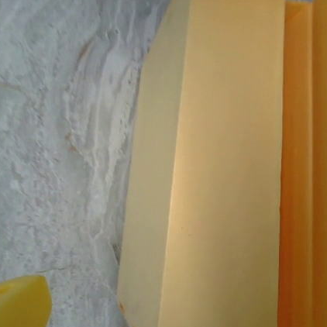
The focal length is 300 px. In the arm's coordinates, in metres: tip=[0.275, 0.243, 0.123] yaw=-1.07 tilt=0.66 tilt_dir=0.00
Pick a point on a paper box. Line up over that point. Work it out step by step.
Paper box: pixel (219, 180)
Spot straight below the gripper: (192, 286)
Gap right in the image: about 0.010 m
Gap up in the image: about 0.032 m
Image right, in the arm's axes = (cos(yaw), sin(yaw)) = (cos(-1.07), sin(-1.07)) = (0.480, -0.877)
Image up, in the arm's axes = (-sin(yaw), cos(yaw)) = (0.877, 0.480)
Move = gap right * image right + gap up * image up = 0.010 * (0.480, -0.877) + 0.032 * (0.877, 0.480) = (0.033, 0.007) m
Goal = tip + move = (0.275, 0.243) + (0.033, 0.007) = (0.308, 0.250) m
Length of the move = sqrt(0.033^2 + 0.007^2) = 0.034 m
Lined up already (within 0.02 m)? 0.034 >= 0.02, so no
